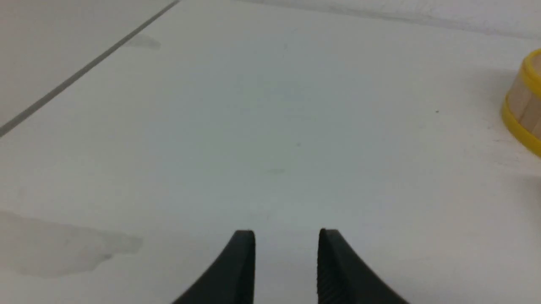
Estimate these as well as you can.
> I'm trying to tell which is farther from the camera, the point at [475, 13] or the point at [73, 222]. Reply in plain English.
Comparing how far the point at [475, 13] and the point at [73, 222] are from the camera, the farther is the point at [475, 13].
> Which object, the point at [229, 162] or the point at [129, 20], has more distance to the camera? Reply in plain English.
Measured from the camera, the farther of the point at [229, 162] and the point at [129, 20] is the point at [129, 20].
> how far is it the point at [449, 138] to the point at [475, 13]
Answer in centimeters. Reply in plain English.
As the crow flies, the point at [449, 138] to the point at [475, 13] is 40.4cm.
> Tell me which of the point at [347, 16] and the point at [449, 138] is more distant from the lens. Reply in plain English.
Comparing the point at [347, 16] with the point at [449, 138], the object at greater depth is the point at [347, 16].
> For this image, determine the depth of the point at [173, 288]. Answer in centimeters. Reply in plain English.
The range from the camera to the point at [173, 288] is 24.5cm.
